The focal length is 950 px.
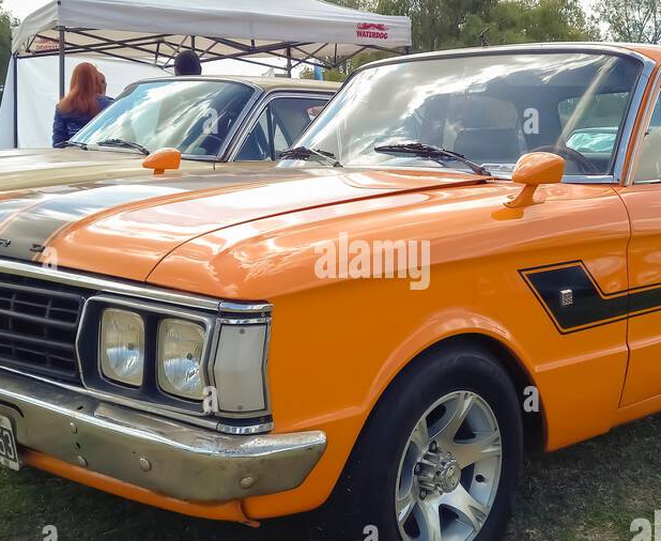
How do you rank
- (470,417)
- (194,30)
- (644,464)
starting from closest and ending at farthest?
(470,417)
(644,464)
(194,30)

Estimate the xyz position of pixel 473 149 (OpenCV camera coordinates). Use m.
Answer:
(0.54, -0.46, 3.57)

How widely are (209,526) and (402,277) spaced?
1.31 meters

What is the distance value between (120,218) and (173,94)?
3700mm

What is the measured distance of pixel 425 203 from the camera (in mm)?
2890

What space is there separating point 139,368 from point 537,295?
1.25 meters

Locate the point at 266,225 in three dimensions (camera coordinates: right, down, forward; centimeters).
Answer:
(-17, -12, 259)

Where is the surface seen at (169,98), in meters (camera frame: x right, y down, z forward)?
(-1.05, -1.12, 6.31)

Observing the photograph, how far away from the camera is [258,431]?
7.47ft

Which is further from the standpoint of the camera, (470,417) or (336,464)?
(470,417)

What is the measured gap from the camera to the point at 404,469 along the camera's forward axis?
8.87 ft

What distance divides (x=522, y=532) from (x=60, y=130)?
17.5 ft

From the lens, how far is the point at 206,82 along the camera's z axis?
6.17 metres

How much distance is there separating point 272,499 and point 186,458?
25cm

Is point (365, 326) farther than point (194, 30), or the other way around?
point (194, 30)

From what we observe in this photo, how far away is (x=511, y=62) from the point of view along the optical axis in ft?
12.4

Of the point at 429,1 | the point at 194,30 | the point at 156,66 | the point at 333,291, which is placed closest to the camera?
the point at 333,291

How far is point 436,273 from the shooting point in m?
2.64

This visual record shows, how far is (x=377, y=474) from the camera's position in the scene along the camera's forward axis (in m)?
2.50

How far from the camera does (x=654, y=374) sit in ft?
11.2

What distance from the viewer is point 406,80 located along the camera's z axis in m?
4.04

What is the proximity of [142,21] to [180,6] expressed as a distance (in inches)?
21.8
